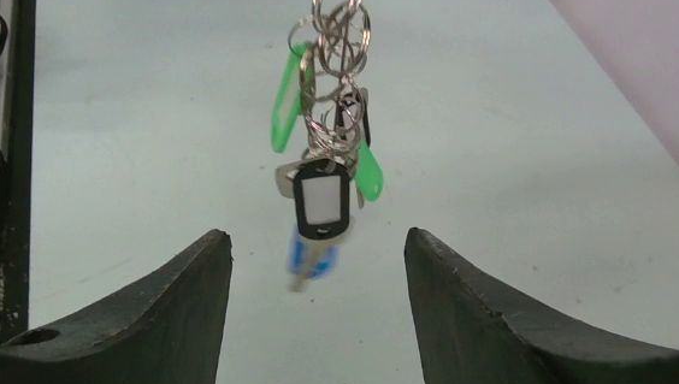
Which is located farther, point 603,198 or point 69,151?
point 603,198

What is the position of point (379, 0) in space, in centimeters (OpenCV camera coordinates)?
(5.3, -25.5, 68.6)

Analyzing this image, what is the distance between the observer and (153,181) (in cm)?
44.7

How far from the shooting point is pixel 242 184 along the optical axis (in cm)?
46.8

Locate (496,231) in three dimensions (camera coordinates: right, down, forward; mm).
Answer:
(152, 38, 512)

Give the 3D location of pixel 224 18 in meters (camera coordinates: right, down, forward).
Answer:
(-0.134, -0.201, 0.590)

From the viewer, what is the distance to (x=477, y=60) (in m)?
0.662

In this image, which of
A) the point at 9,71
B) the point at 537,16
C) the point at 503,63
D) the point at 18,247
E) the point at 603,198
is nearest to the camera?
the point at 18,247

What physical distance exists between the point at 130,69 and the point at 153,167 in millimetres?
127

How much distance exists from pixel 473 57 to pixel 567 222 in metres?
0.245

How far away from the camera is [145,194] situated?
43.8 cm

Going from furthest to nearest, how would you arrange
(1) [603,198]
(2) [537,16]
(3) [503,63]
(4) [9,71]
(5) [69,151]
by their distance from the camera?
(2) [537,16]
(3) [503,63]
(1) [603,198]
(4) [9,71]
(5) [69,151]

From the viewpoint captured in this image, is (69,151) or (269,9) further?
(269,9)

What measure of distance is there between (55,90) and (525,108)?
1.693 ft

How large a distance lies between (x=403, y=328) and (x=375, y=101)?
0.839 feet

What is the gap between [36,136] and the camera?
1.451 ft

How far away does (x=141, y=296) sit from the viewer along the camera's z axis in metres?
0.094

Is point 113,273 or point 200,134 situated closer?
point 113,273

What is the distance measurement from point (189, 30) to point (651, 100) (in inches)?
22.86

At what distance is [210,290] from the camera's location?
4.68 inches

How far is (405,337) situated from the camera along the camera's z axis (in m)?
0.425

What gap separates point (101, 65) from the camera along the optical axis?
50.6 centimetres

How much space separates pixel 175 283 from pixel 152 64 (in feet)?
1.564
